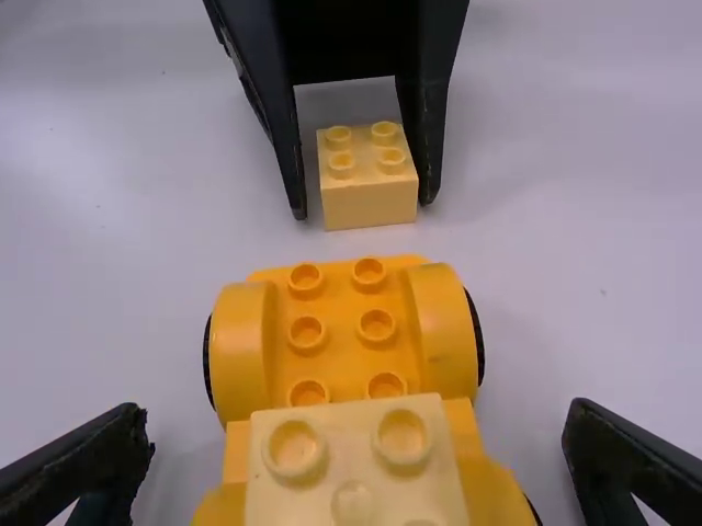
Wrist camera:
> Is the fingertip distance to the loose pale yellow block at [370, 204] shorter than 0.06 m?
no
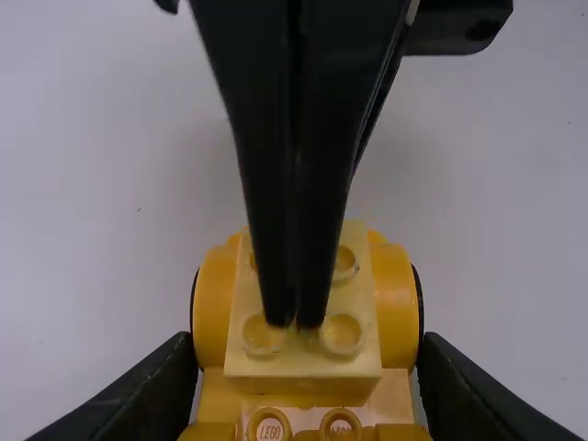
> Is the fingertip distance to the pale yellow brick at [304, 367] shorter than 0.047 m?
yes
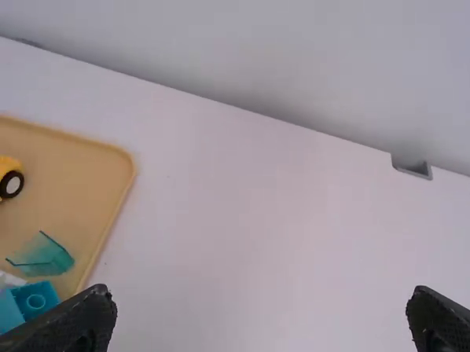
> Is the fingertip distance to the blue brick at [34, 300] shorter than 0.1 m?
no
